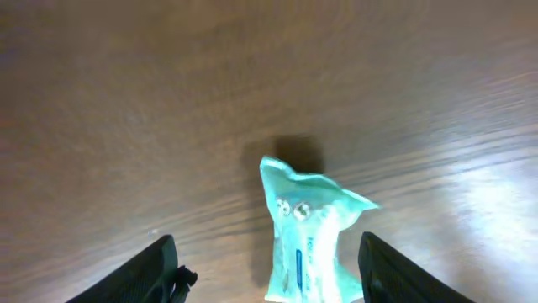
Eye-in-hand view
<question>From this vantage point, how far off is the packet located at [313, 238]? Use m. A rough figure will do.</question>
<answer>0.18 metres</answer>
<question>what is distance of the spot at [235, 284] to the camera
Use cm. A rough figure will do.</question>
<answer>24 centimetres</answer>
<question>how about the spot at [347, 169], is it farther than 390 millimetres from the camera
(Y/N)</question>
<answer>N</answer>
